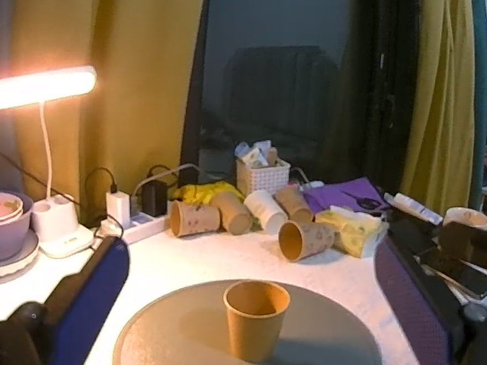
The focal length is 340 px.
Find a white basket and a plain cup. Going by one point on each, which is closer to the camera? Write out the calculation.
White basket: pixel (250, 178), depth: about 74.4 cm
Plain cup: pixel (234, 213), depth: about 65.8 cm
Depths: 65.8 < 74.4
Answer: plain cup
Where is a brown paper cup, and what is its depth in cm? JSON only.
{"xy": [302, 241], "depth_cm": 54.9}
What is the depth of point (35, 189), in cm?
53.2
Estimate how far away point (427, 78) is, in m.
1.121
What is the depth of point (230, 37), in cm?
87.8
